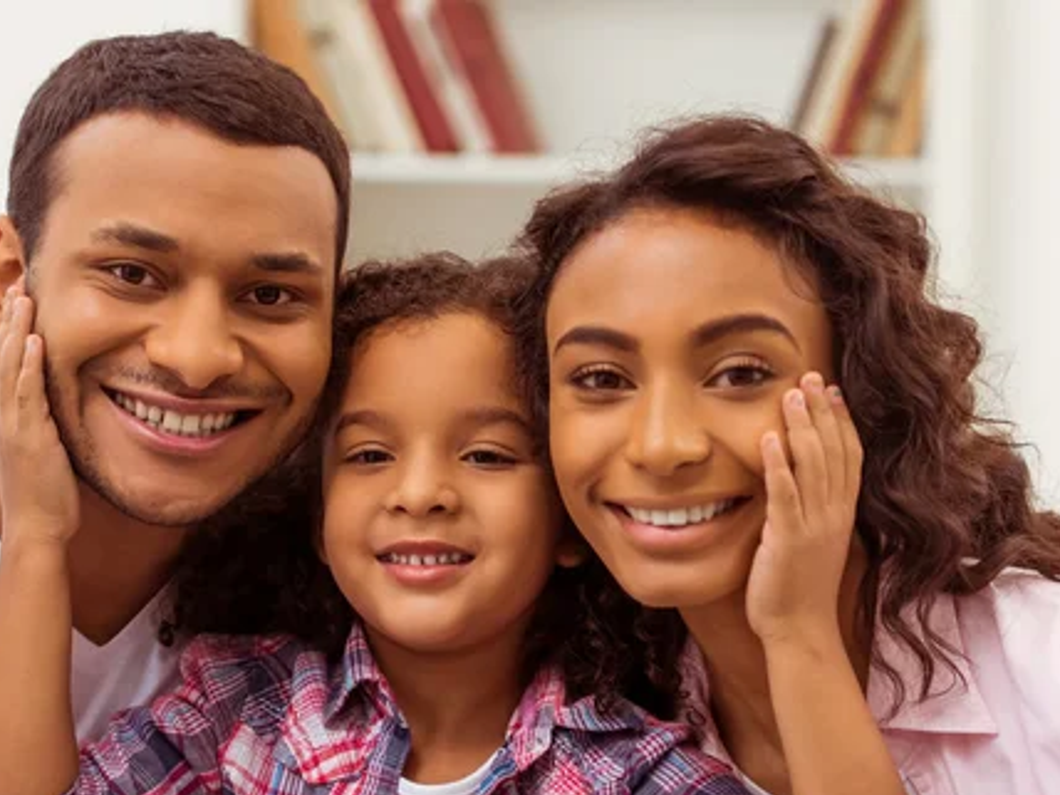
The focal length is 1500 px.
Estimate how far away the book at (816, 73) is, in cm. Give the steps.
Edge pixels: (834, 15), (794, 131)
Actual size ~ 20.7 cm
Apparent size = sqrt((834 - 794)**2 + (131 - 15)**2) = 123 px
Distance = focal length * actual size / apparent size = 1500 * 20.7 / 123 = 252.4 cm
